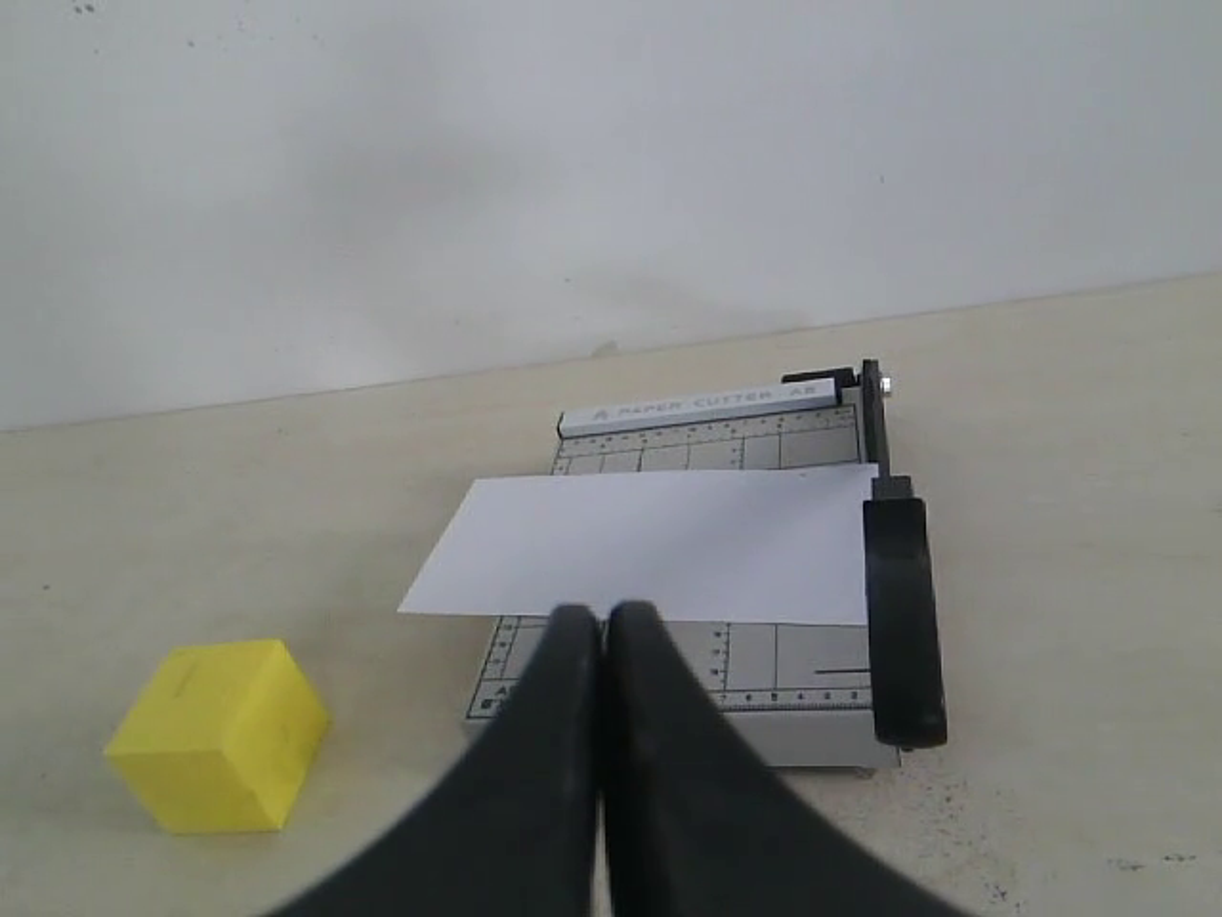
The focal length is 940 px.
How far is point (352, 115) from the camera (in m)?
0.638
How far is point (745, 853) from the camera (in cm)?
6.7
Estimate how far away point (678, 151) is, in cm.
60.4
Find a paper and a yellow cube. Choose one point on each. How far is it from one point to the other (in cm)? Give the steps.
Paper: pixel (718, 545), depth ≈ 44.9 cm
Yellow cube: pixel (214, 746), depth ≈ 40.1 cm
Offset in the image plane ≈ 23.3 cm
Depth offset = 44.9 - 40.1 = 4.8 cm
Total distance = sqrt(offset in the image plane^2 + depth offset^2) = sqrt(23.3^2 + 4.8^2) = 23.8 cm
